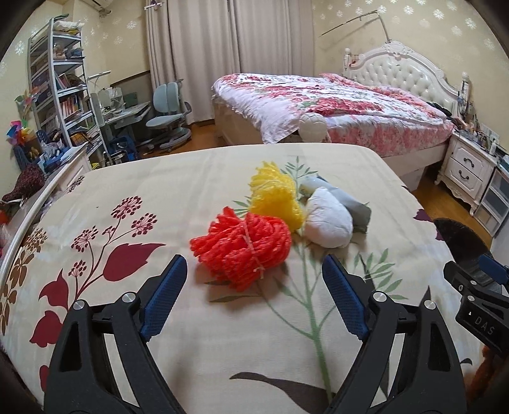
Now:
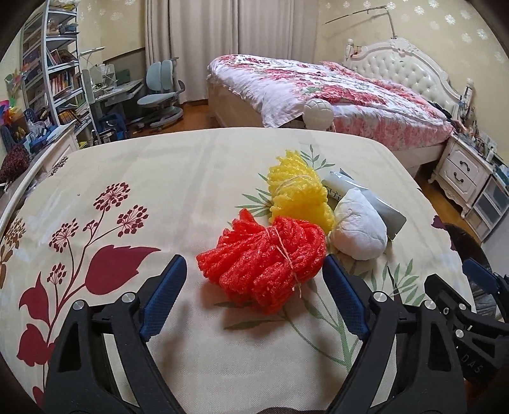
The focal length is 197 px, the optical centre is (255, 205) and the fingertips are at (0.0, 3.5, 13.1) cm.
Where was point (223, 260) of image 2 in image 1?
[207, 244]
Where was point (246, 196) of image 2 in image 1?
[236, 202]
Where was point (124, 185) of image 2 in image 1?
[137, 198]
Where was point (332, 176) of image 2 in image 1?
[307, 181]
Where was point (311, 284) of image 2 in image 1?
[285, 269]
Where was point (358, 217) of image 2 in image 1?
[322, 210]
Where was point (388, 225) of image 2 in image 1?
[356, 217]
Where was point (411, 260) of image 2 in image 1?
[386, 250]
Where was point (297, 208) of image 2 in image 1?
[268, 206]
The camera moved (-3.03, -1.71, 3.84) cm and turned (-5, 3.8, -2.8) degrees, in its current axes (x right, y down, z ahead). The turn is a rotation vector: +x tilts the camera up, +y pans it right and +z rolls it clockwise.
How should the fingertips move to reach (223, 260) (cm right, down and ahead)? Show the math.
Match in image 1: (207, 244)
Lens distortion: small
Without the rotation = (207, 244) rotated by (5, -3.8, 2.8) degrees = (192, 224)
Parallax in y = 224 - 260 = -36 px
Pixels from centre = 224 - 205 = 19 px
Depth = (focal length * move down - pixels from centre * move ahead) / parallax = (197 * (-1.71) - 19 * 3.84) / (-36) = (-336.87 - 72.96) / (-36) = -409.83 / (-36) = 11.4 cm
Right of the camera = (x - centre x) * depth / focal length = (223 - 255) * 11.4 / 197 = -1.9 cm
Down from the camera = (y - centre y) * depth / focal length = (260 - 205) * 11.4 / 197 = 3.2 cm
From the fingertips = (right, down, depth) - fingertips = (-1.9, 3.2, 11.4) - (0.0, 3.5, 13.1) = (-1.9, -0.3, -1.7) cm
Is that point where the fingertips would close? yes
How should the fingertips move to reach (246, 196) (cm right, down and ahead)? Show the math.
Match in image 1: (236, 202)
Lens distortion: small
Without the rotation = (236, 202) rotated by (5, -3.8, 2.8) degrees = (223, 183)
Parallax in x = 223 - 246 = -23 px
Pixels from centre = 223 - 255 = -32 px
Depth = (focal length * move right - pixels from centre * move ahead) / parallax = (197 * (-3.03) - (-32) * 3.84) / (-23) = (-596.91 - (-122.88)) / (-23) = -474.03 / (-23) = 20.6 cm
Right of the camera = (x - centre x) * depth / focal length = (246 - 255) * 20.6 / 197 = -0.9 cm
Down from the camera = (y - centre y) * depth / focal length = (196 - 205) * 20.6 / 197 = -0.9 cm
From the fingertips = (right, down, depth) - fingertips = (-0.9, -0.9, 20.6) - (0.0, 3.5, 13.1) = (-0.9, -4.4, 7.5) cm
Is that point where the fingertips would close? no
